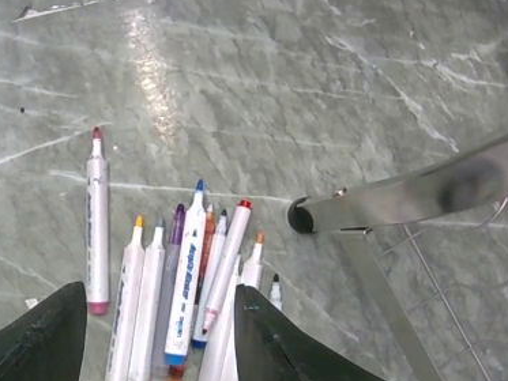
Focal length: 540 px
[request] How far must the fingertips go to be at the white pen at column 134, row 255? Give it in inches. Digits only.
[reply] 7.0
